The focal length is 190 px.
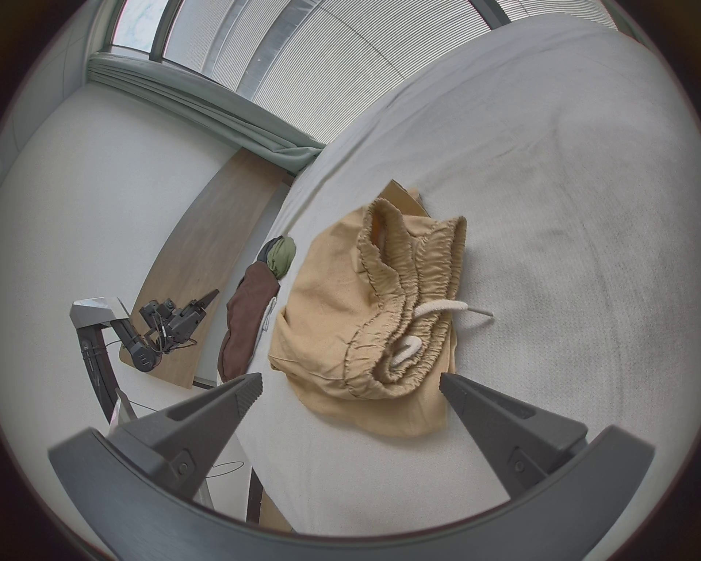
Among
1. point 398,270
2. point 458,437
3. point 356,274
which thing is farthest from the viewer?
point 356,274

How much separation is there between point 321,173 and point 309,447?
82.3 cm

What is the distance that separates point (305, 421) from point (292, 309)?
5.69 inches

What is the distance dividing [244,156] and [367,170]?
121.6cm

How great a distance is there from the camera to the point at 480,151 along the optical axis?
157 mm

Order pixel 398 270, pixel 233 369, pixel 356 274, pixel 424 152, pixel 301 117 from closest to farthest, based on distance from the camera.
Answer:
pixel 398 270, pixel 356 274, pixel 424 152, pixel 233 369, pixel 301 117

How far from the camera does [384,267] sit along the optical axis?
147mm

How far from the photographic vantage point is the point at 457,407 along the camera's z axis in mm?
71

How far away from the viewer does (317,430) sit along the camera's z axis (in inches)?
6.89

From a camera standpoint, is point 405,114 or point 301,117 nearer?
point 405,114

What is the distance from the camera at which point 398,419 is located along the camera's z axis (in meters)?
0.104

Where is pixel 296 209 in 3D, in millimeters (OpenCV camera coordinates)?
(-210, -285, 709)

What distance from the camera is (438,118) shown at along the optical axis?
0.247 meters

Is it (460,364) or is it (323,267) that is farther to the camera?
(323,267)

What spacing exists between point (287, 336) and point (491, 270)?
6.96 inches

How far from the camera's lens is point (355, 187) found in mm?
369

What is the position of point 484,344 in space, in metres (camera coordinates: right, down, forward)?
(0.087, 0.041, 0.103)

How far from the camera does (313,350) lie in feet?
0.435

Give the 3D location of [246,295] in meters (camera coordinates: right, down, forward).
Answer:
(-0.303, 0.041, 0.516)

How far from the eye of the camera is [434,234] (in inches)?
5.21

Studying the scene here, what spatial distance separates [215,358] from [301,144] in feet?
4.417

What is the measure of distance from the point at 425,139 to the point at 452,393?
13.34 inches
